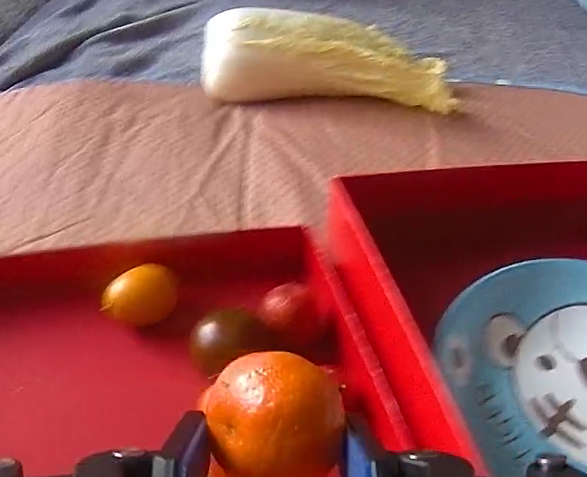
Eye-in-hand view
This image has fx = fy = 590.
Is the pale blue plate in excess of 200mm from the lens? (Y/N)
Y
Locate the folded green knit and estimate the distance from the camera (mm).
The camera can't see the folded green knit from here.
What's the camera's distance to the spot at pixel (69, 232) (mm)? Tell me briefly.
The spot at pixel (69, 232) sits about 369mm away.
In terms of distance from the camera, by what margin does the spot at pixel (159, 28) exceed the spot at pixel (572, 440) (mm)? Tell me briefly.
That's about 379mm.
